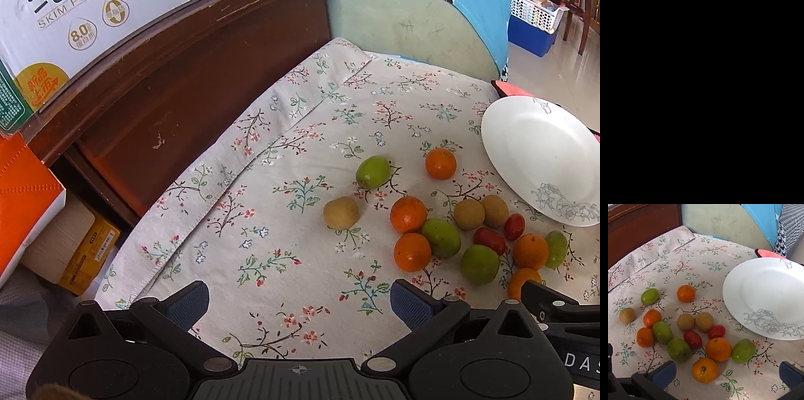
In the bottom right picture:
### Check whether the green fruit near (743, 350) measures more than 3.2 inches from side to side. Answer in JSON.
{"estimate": false}

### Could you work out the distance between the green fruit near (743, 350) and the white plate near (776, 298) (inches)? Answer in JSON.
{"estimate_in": 5.2}

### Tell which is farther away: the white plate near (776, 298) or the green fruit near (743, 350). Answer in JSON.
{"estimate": "white plate"}

